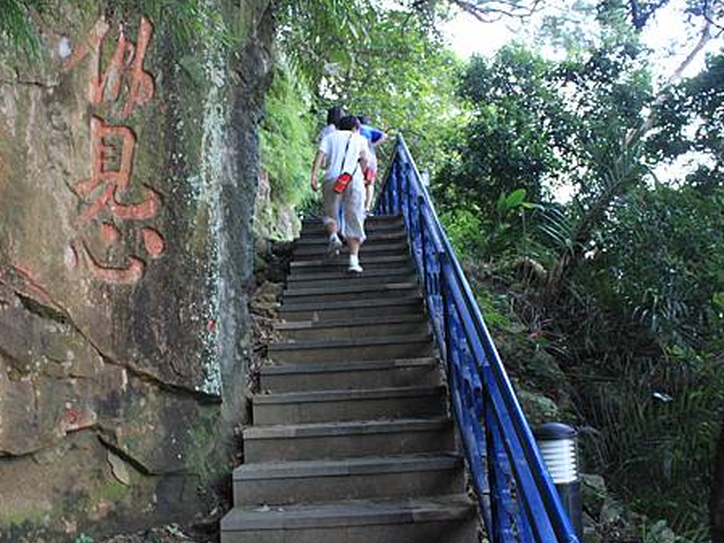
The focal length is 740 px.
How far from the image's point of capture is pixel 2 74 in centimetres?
317

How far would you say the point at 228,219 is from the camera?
4.21 meters

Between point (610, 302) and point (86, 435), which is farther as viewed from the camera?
point (610, 302)

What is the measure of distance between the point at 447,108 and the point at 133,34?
9642 millimetres

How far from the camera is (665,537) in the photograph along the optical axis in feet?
12.9

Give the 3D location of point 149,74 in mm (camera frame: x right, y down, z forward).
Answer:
(-1098, -1016, 3808)

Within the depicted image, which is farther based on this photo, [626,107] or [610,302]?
[626,107]

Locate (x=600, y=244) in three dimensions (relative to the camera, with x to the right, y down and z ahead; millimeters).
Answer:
(2219, -256, 6857)

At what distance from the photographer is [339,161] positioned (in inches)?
239

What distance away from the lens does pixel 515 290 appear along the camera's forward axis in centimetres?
694

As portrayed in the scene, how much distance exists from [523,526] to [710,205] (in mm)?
4532

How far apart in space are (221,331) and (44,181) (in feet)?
4.07

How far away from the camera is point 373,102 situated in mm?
10845

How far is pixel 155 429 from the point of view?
365 centimetres

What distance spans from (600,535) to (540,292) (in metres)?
3.38

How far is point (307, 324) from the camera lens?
5.33 meters

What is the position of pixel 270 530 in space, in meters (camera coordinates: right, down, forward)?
(-0.42, 1.19, 3.42)

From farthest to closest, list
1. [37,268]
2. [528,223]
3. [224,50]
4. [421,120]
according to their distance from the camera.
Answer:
[421,120] → [528,223] → [224,50] → [37,268]

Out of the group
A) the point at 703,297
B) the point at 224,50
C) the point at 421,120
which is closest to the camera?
the point at 224,50

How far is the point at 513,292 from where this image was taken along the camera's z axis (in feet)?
22.6

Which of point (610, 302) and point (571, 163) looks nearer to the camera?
point (610, 302)

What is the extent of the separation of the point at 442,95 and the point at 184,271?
954 centimetres

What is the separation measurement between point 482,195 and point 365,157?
2.86m
